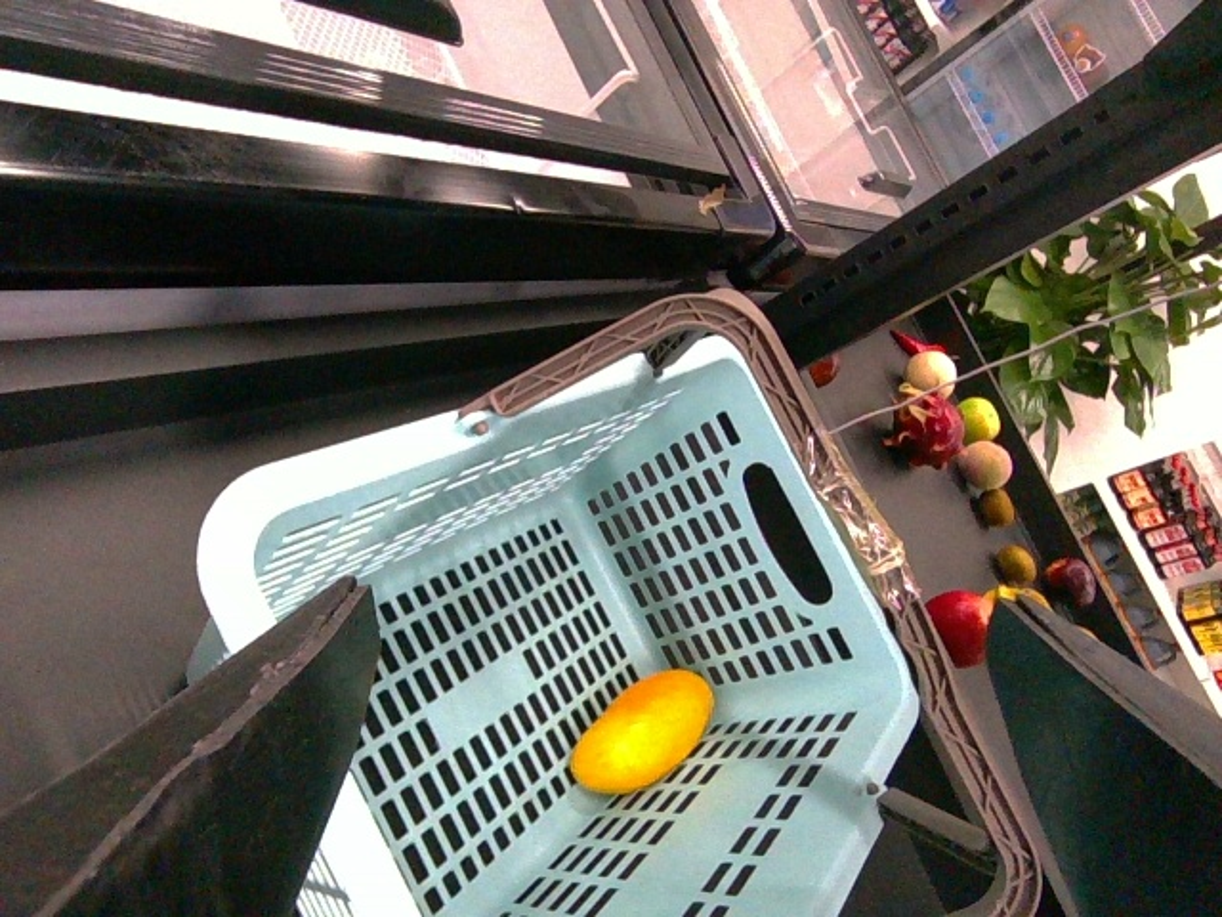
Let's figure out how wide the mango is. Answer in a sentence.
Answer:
A gripper closing on the mango needs an opening of about 6.3 centimeters.
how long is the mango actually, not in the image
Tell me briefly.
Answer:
At full length, the mango measures close to 11.6 centimeters.
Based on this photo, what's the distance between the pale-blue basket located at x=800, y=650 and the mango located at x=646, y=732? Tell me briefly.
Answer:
The pale-blue basket and the mango are 12.6 centimeters apart.
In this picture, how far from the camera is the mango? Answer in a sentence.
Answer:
The photo places the mango at a depth of 51.9 centimeters.
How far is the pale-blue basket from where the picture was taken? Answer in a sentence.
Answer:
In camera coordinates, the pale-blue basket has a depth of 54.8 centimeters.
